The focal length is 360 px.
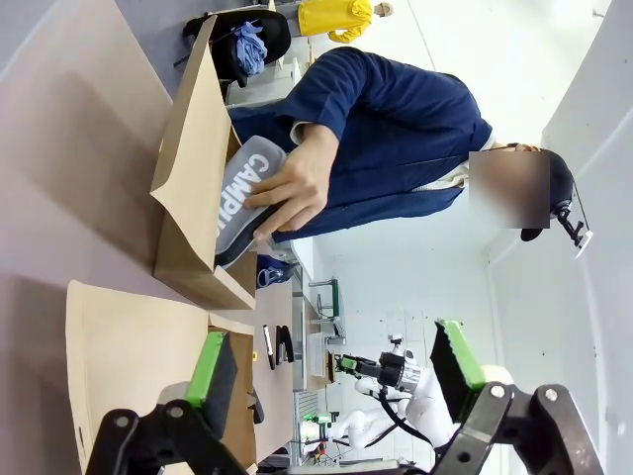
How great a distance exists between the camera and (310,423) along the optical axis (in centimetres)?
206.3

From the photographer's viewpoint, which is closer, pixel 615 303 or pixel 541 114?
pixel 615 303

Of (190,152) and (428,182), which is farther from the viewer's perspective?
(428,182)

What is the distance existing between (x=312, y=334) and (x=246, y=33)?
1.90 meters

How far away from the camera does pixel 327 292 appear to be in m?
2.69

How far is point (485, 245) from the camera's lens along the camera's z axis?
3952 mm

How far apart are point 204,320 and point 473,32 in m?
3.04

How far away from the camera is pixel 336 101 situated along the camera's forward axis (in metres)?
0.52

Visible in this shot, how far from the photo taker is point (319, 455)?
2.24m

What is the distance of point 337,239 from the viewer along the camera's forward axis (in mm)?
4194

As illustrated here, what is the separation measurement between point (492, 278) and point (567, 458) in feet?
14.29

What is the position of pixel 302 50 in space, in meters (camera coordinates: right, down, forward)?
(-0.118, -1.598, 2.702)

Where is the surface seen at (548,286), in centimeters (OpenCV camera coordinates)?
(210.9, 39.7, 277.4)

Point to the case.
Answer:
[241, 193]

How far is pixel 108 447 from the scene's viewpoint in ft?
0.24

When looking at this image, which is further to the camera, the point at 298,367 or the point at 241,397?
the point at 298,367

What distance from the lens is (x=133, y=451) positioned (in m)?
0.08

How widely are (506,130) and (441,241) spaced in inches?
61.67
